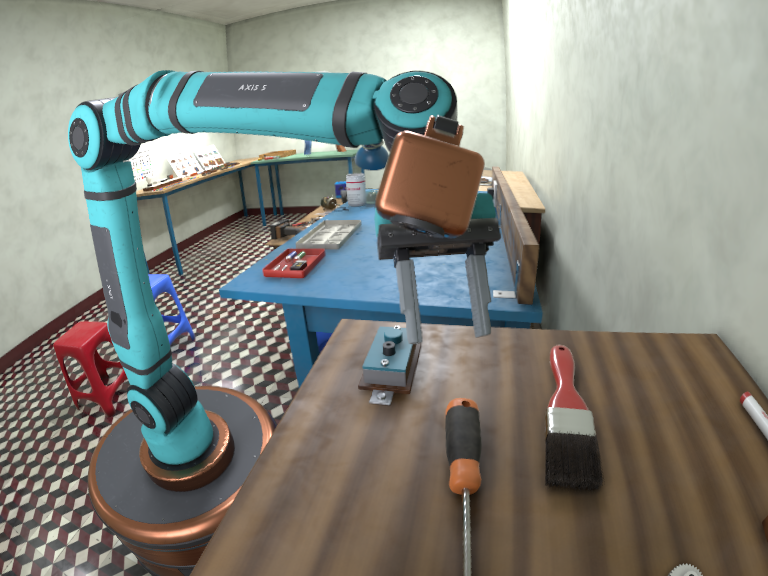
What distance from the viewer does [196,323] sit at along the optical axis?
2447 millimetres

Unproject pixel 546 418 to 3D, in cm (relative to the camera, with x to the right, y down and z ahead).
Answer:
(16.2, 13.0, 35.6)

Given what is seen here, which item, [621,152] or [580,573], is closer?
[580,573]

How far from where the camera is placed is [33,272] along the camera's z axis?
214.9 centimetres

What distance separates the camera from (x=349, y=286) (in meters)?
0.83

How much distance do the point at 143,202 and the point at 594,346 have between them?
3998mm

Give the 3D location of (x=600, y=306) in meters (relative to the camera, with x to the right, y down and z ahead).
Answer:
(0.664, 0.057, 1.084)

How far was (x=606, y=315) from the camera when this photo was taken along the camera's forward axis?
1025mm

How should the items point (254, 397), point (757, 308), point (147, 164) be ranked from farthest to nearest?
1. point (147, 164)
2. point (254, 397)
3. point (757, 308)

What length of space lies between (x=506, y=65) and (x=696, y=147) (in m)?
3.86

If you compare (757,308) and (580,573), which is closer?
(580,573)

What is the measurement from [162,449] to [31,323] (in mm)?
2563

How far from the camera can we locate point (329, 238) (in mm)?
1142

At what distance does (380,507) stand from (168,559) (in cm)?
79.4

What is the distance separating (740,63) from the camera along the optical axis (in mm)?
338

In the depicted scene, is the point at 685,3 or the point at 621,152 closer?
the point at 685,3

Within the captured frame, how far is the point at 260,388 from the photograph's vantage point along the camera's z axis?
5.985 ft

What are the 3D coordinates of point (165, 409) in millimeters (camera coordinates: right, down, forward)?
(-471, 262, 733)

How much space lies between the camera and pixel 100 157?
500mm

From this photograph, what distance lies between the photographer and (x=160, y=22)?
3013 millimetres

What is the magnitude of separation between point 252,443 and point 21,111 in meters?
3.02

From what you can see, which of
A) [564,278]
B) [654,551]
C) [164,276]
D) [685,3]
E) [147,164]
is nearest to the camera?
[654,551]

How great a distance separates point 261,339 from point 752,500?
2.30 meters
